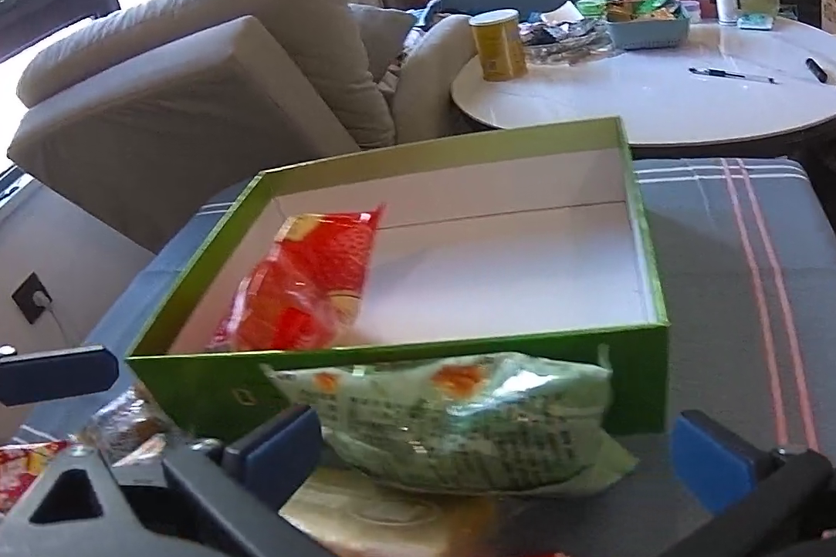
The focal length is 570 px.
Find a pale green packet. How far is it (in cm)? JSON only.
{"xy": [467, 427], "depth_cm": 18.0}
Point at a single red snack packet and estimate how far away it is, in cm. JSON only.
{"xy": [305, 281], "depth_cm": 27.0}
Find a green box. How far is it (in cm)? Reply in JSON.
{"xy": [643, 378], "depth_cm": 22.5}
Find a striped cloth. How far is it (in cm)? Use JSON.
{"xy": [762, 304], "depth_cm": 29.4}
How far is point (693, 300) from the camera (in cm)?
30.8
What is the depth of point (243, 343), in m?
0.27
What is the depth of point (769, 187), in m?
0.38
